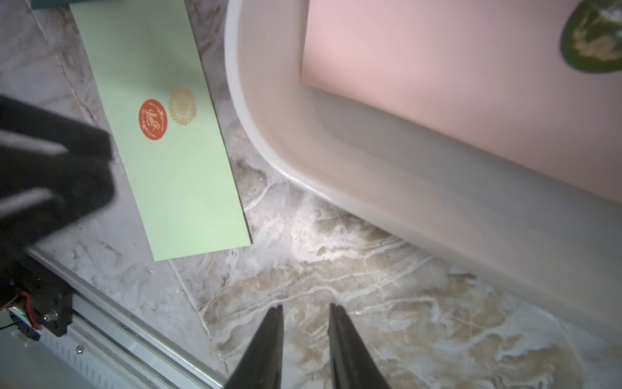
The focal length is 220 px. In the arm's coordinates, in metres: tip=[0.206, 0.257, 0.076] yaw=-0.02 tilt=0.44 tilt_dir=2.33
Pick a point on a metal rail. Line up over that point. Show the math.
Metal rail: pixel (134, 344)
Going straight down, the gripper lands at: (335, 256)
Offset right in the image ≈ -0.222 m
Offset up in the image ≈ -0.126 m
Image right, in the arm's axes = (cos(yaw), sin(yaw)) = (cos(-0.02), sin(-0.02)) = (1.000, -0.020)
Image up, in the arm's axes = (-sin(yaw), cos(yaw)) = (0.020, 1.000)
Move = offset right × image right + offset up × image up = -0.222 × (1.000, -0.020) + (-0.126) × (0.020, 1.000) = (-0.225, -0.122) m
New position = tip + move = (0.206, 0.257) + (-0.225, -0.122) = (-0.019, 0.135) m
Length of the move = √((-0.225)² + (-0.122)²) = 0.256 m
Lined up to begin with (within 0.02 m)? 0.256 ≥ 0.02, so no
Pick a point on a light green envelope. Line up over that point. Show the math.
Light green envelope: pixel (174, 162)
Going straight down, the gripper lands at: (335, 256)
Offset right in the image ≈ -0.136 m
Offset up in the image ≈ 0.060 m
Image right, in the arm's axes = (cos(yaw), sin(yaw)) = (cos(-0.02), sin(-0.02)) = (1.000, -0.020)
Image up, in the arm's axes = (-sin(yaw), cos(yaw)) = (0.020, 1.000)
Move = offset right × image right + offset up × image up = -0.136 × (1.000, -0.020) + 0.060 × (0.020, 1.000) = (-0.135, 0.063) m
New position = tip + move = (0.206, 0.257) + (-0.135, 0.063) = (0.071, 0.320) m
Length of the move = √((-0.135)² + 0.063²) = 0.149 m
Lined up to begin with (within 0.02 m)? 0.149 ≥ 0.02, so no
